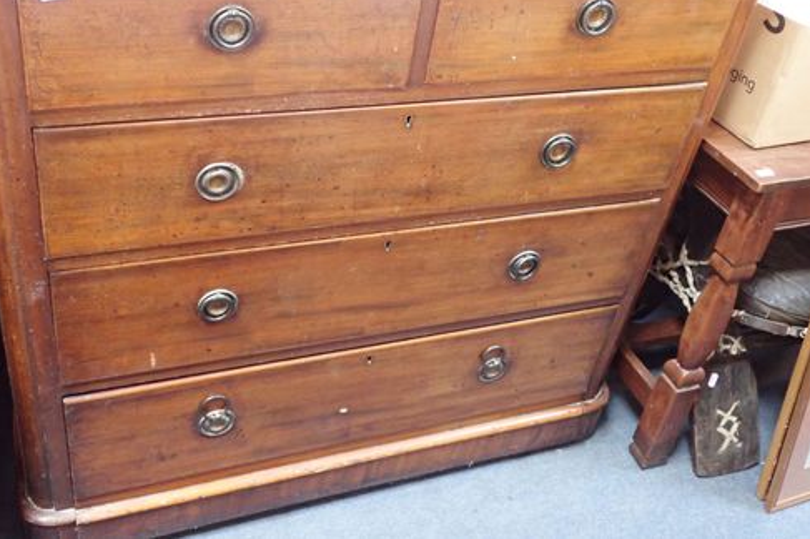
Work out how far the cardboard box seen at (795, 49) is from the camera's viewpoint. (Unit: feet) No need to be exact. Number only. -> 7
